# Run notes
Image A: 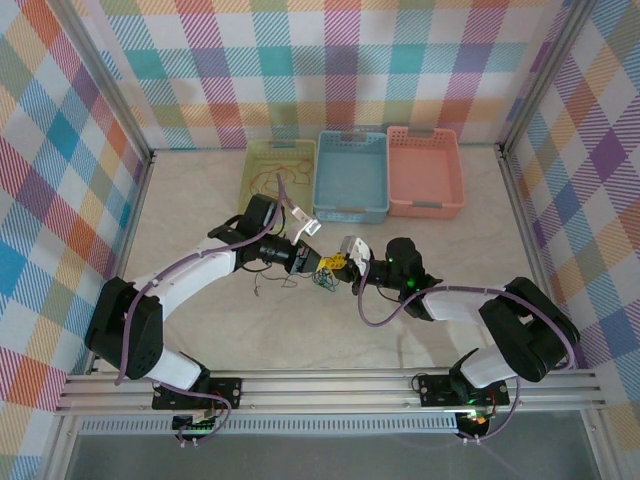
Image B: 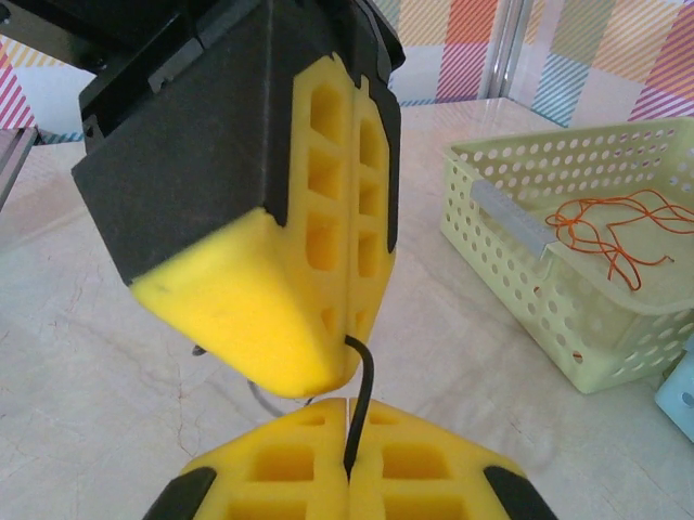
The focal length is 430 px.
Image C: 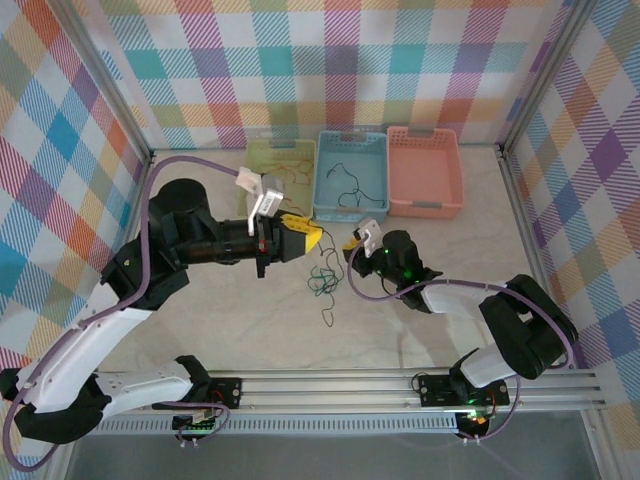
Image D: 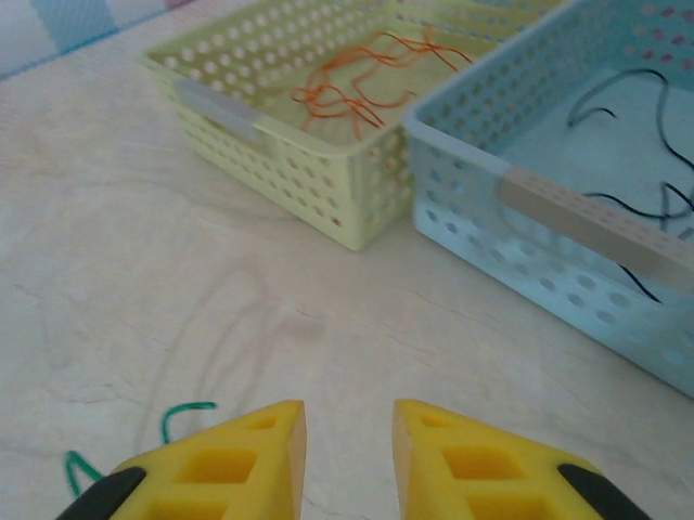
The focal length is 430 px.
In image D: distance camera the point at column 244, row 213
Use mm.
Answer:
The depth is 303 mm.
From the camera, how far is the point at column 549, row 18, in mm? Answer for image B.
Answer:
Somewhere near 643 mm.
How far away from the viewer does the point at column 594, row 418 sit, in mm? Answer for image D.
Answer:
192 mm.
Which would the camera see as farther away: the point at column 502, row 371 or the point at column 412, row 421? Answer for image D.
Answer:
That would be the point at column 502, row 371.
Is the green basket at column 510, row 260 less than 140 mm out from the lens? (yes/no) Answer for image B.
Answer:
no
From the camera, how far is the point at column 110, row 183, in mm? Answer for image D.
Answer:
I'd estimate 341 mm.
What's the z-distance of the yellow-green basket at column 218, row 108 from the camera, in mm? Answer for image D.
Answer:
Close to 240 mm.
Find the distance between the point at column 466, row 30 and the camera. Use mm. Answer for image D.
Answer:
The point at column 466, row 30 sits about 408 mm away.
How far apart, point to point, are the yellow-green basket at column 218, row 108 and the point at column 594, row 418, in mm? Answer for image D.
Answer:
Roughly 248 mm.
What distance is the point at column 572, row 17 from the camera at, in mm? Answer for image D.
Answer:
It's 289 mm away.
